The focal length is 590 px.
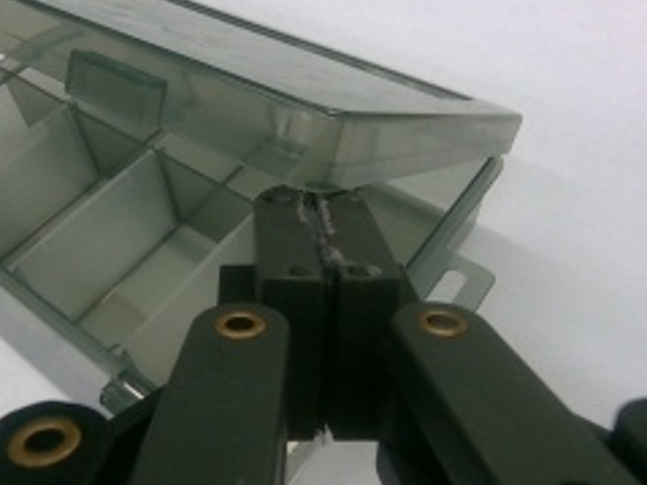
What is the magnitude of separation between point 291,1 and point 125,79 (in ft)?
0.802

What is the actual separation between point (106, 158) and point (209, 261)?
0.091 m

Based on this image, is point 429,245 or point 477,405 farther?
point 429,245

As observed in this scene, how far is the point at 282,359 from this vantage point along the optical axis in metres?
0.068

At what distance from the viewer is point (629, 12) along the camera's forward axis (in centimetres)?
31.1

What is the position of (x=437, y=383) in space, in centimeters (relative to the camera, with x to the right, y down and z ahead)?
(1.2, 1.6, 6.6)

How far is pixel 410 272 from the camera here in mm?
165

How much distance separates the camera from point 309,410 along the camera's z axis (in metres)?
0.083

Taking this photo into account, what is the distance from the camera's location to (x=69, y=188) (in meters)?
0.234

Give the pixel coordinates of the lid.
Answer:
[136,33]

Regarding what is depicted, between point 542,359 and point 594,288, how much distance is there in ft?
0.115

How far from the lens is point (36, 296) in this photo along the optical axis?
16.1cm

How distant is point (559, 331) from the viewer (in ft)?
0.666

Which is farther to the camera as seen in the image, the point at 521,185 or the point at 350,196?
the point at 521,185

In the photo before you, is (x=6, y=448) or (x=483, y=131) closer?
(x=6, y=448)

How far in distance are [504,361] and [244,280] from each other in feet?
0.122

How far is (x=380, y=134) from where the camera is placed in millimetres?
105

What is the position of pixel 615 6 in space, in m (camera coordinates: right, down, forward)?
(0.146, -0.119, 0.314)
